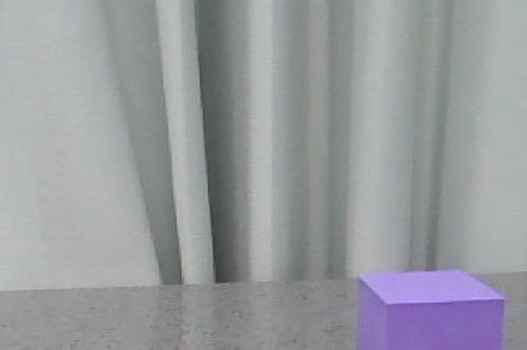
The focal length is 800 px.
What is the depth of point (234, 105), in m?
0.664
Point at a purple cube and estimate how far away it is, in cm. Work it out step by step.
Pixel: (429, 323)
Edges: (357, 341), (503, 341)
Size in the image = 503 - 357 = 146 px
Physical size ≈ 7.9 cm
Distance = focal length × physical size / size in the image = 800 × 7.9 / 146 = 43.3 cm
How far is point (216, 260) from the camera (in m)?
0.696
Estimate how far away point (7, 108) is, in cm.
63.7
